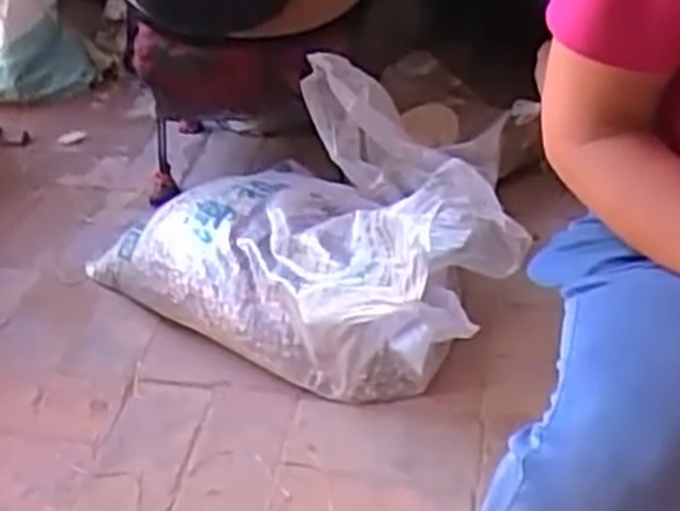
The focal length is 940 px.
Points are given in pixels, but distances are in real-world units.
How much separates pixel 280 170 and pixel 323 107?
5.63 inches

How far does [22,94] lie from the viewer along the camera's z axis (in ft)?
5.573

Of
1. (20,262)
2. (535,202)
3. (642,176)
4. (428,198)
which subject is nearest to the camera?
(642,176)

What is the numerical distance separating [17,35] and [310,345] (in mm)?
877

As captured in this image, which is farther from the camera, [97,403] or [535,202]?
[535,202]

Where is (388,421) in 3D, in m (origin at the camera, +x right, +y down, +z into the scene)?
(0.061, 0.207, 1.176)

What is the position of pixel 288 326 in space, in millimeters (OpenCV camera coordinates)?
(-65, 89, 1183)

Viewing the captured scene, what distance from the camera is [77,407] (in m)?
1.216

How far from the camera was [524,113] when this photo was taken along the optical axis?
1447 mm

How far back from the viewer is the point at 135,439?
1.174 meters

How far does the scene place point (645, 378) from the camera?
0.576 meters

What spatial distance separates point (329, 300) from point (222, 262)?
171 mm

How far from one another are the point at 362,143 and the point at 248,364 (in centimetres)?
35.2

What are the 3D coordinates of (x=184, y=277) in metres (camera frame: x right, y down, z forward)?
(-0.204, 0.029, 1.227)

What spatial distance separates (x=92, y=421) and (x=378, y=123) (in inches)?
21.42

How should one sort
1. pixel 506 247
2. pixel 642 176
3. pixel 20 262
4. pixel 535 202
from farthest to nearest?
pixel 535 202, pixel 20 262, pixel 506 247, pixel 642 176

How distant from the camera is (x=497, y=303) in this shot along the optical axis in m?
1.360

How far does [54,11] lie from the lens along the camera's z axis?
170.6 cm

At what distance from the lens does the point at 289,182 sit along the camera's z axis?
1345 mm

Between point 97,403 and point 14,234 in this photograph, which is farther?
point 14,234

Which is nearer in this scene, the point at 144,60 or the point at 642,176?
the point at 642,176

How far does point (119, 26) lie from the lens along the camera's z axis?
166.5cm

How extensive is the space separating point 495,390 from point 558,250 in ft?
1.674
